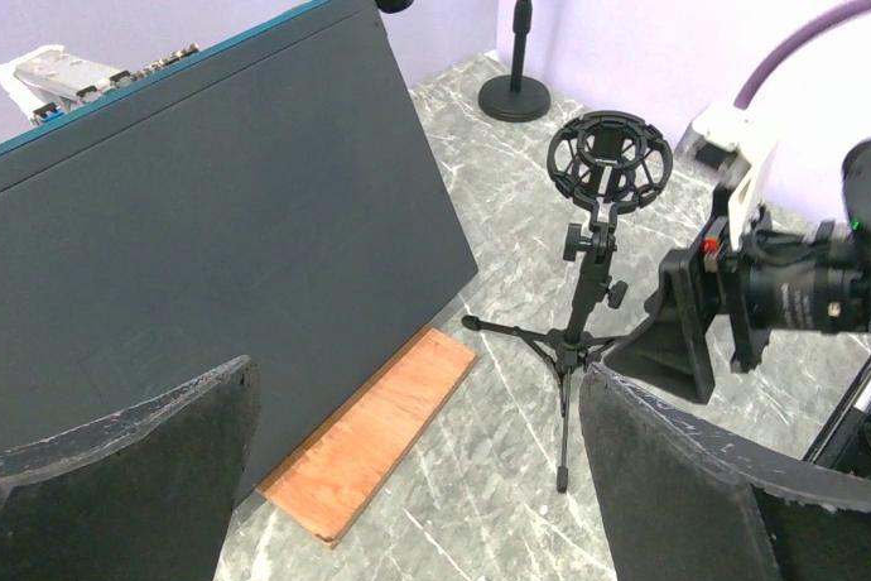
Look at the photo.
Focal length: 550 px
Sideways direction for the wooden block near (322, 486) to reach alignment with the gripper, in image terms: right.
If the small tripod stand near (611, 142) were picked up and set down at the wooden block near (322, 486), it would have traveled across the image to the left.
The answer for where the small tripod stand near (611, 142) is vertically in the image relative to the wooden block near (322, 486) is up.
